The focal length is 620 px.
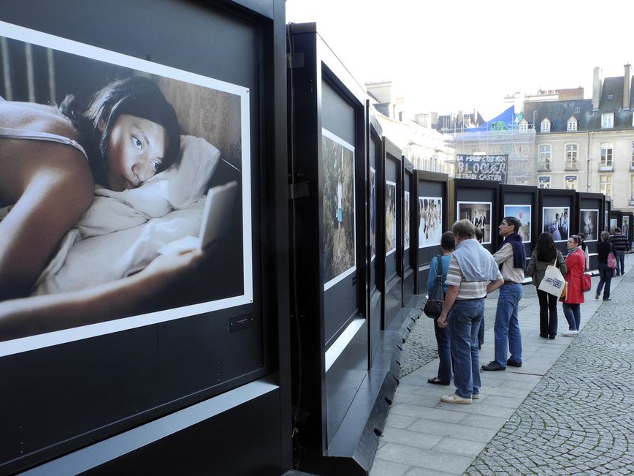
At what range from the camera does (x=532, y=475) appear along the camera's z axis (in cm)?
434

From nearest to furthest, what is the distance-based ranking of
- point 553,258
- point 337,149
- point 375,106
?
point 337,149 < point 553,258 < point 375,106

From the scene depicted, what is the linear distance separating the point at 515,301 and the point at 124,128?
20.3 ft

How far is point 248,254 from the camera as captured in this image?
119 inches

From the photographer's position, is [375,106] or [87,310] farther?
[375,106]

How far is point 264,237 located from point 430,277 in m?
3.85

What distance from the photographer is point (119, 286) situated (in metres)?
2.36

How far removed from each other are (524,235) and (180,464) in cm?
1668

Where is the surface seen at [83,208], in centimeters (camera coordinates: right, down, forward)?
(-83, -11, 221)

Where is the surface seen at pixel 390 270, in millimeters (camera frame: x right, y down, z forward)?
(1184, 530, 9918)

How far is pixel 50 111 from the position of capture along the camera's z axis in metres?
2.07

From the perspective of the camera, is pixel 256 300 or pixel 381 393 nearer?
pixel 256 300

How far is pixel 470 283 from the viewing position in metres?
5.95

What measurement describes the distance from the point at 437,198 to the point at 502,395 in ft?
27.7

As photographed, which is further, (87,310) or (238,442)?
(238,442)

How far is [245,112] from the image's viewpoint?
3015 mm

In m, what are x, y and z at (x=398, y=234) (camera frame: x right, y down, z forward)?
(1.42, -0.06, 10.70)

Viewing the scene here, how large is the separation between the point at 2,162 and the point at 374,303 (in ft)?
18.1

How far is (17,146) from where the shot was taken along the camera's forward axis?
1994 millimetres

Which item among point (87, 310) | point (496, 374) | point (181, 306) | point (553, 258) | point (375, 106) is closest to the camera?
point (87, 310)

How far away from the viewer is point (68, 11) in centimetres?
212

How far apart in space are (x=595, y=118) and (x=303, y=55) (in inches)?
2837

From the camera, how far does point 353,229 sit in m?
5.55
